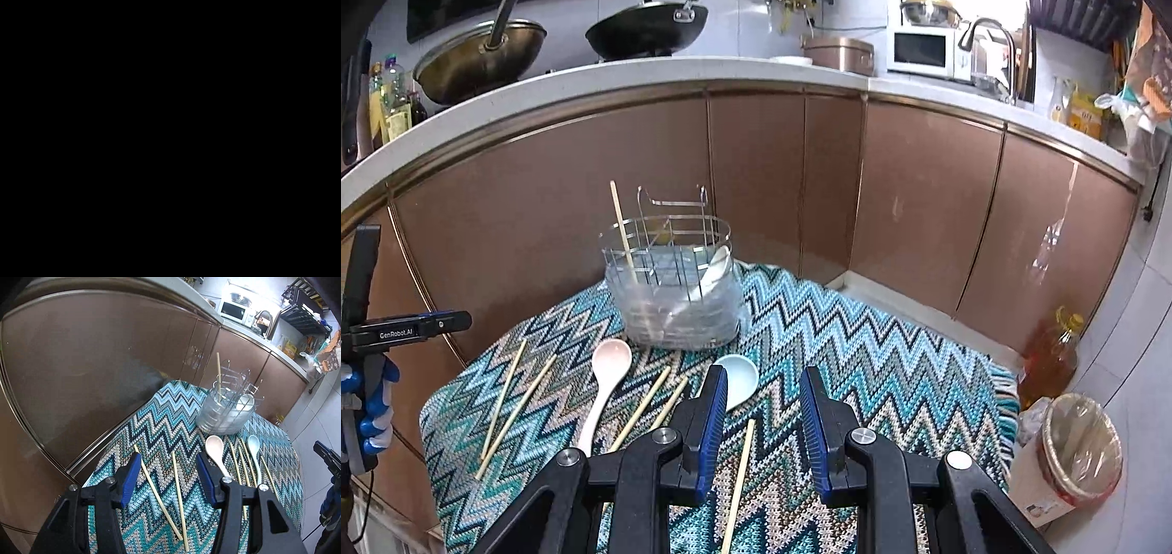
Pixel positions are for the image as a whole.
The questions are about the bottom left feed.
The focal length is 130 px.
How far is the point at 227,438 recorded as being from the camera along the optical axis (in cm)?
32.2

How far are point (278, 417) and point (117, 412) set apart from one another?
47.07 inches

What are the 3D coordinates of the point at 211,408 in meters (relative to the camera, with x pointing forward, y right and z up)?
(0.269, 0.092, 0.025)

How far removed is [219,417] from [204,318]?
0.485m

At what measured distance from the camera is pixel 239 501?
54mm

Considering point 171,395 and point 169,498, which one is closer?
point 169,498

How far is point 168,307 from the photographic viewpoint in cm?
22.6

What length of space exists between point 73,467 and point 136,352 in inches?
11.22

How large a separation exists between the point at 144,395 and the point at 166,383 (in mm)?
134

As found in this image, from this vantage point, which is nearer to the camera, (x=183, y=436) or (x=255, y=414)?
(x=183, y=436)

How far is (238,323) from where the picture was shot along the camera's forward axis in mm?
1024

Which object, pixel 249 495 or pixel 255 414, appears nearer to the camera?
pixel 249 495

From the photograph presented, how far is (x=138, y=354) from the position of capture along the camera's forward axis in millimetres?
252

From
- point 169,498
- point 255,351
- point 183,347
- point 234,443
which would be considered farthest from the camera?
point 255,351

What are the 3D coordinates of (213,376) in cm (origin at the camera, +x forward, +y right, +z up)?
(107.4, 40.0, 39.0)

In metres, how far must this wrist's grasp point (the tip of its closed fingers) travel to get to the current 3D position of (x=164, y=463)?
0.115

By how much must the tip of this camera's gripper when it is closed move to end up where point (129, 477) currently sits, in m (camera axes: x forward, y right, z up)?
(-0.048, -0.027, -0.005)

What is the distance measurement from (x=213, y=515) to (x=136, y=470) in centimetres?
18.1

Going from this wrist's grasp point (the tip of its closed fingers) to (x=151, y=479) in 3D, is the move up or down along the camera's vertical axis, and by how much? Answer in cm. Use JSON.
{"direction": "down", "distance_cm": 6.7}

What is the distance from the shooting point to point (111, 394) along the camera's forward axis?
0.247 meters

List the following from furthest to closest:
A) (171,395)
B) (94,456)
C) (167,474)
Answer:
(171,395), (94,456), (167,474)

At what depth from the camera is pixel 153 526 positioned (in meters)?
0.151

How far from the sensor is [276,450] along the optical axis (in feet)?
1.074

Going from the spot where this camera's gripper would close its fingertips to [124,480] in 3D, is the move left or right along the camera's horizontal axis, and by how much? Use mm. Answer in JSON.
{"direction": "left", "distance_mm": 30}

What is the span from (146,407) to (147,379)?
0.261ft

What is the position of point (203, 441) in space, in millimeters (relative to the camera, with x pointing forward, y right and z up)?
(297, 83, -49)

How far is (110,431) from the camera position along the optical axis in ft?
0.996
